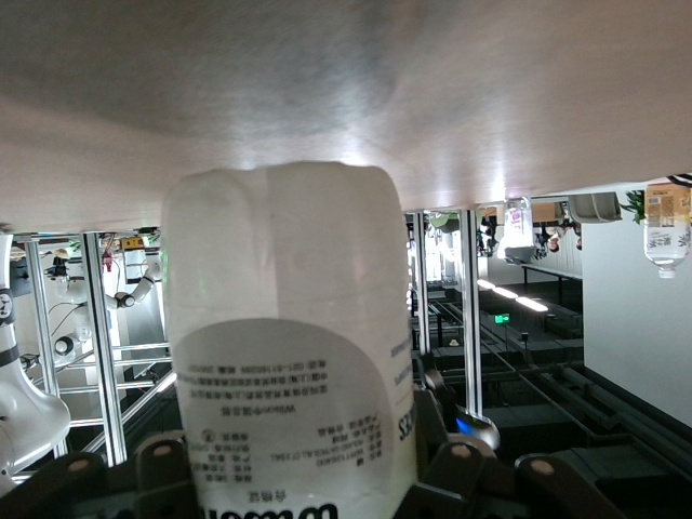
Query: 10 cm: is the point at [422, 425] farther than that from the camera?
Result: Yes.
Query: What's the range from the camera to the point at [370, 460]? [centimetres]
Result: Approx. 10.3 cm.
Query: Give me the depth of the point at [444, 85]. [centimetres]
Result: Approx. 10.2 cm.
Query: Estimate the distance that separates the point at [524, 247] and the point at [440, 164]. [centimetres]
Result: Approx. 105.6 cm.
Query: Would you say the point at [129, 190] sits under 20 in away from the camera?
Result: Yes.
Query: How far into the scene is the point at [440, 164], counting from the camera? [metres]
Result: Approx. 0.257 m.
